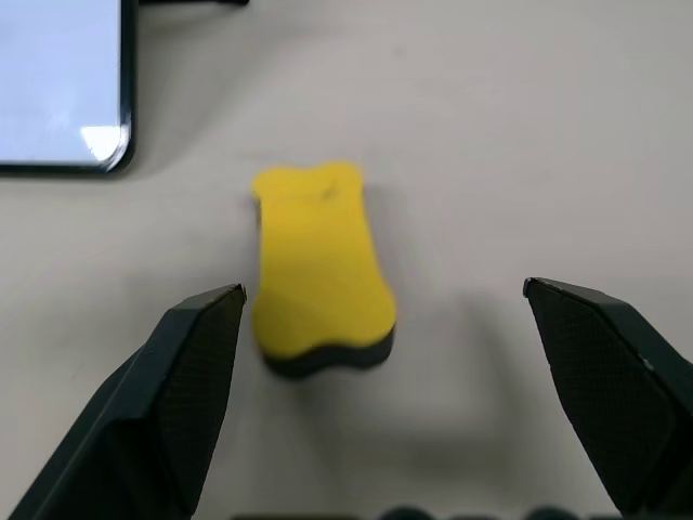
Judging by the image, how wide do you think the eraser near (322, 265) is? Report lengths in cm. Approx. 3.2 centimeters.
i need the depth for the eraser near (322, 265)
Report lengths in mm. Approx. 114 millimeters.
